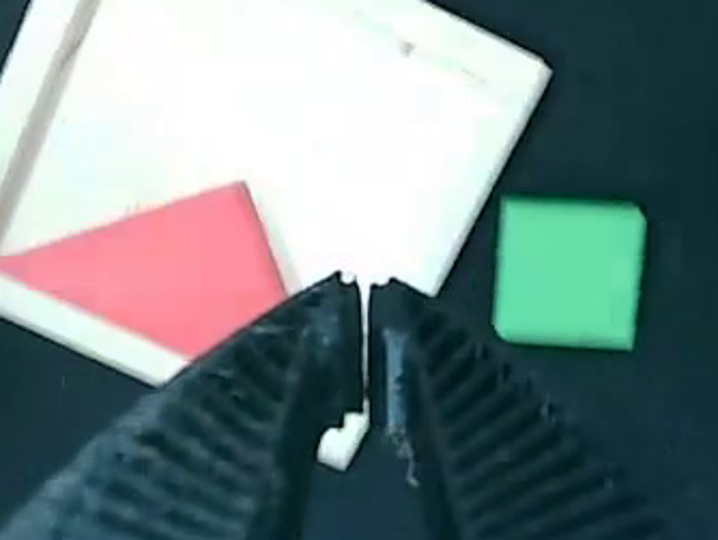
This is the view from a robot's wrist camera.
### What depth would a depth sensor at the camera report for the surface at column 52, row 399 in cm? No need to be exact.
28 cm

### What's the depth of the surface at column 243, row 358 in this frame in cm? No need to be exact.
11 cm

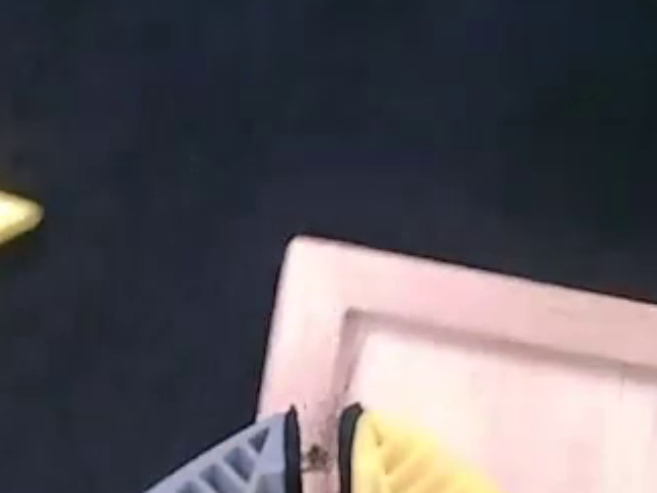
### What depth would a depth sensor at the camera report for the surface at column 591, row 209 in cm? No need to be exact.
16 cm

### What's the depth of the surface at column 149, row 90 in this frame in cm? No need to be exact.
16 cm

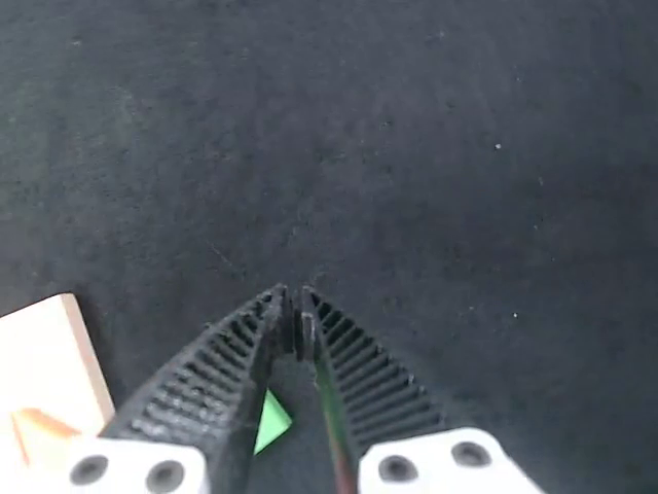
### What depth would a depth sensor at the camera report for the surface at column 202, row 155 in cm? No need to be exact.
19 cm

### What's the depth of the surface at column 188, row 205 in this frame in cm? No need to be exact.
19 cm

